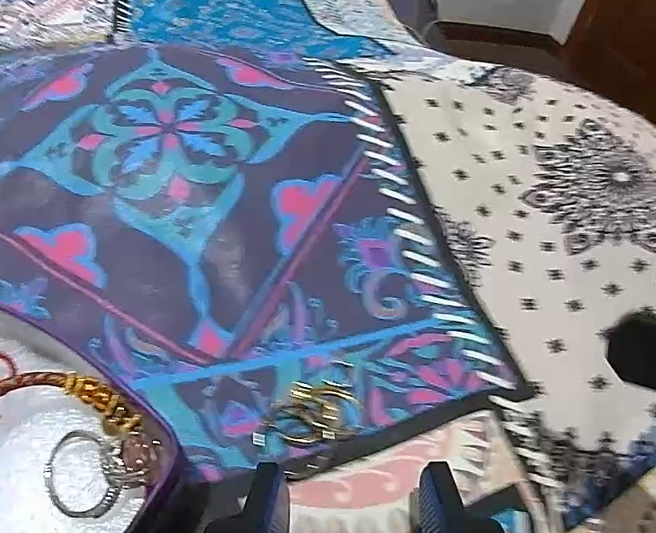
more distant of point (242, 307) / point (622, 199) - point (622, 199)
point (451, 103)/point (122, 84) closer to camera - point (122, 84)
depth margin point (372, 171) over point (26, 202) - 4.9 centimetres
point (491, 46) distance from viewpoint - 180.8 centimetres
